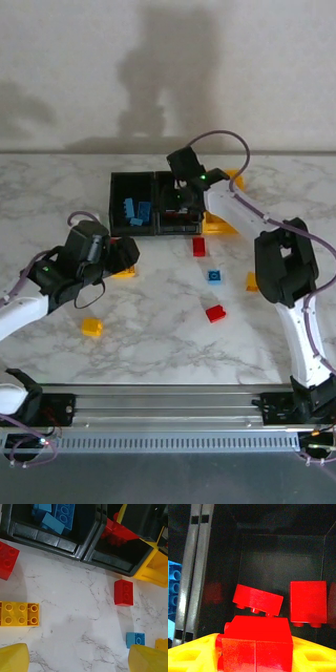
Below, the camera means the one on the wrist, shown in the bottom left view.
For a 7 cm opening, is the loose red brick near column 124, row 593 narrow enough?
Yes.
How far is the loose red brick near column 124, row 593 from me, looking through this camera, in cm?
Around 31.4 cm.
depth of the marbled table near column 78, row 628
Use cm.
Around 27.1 cm.
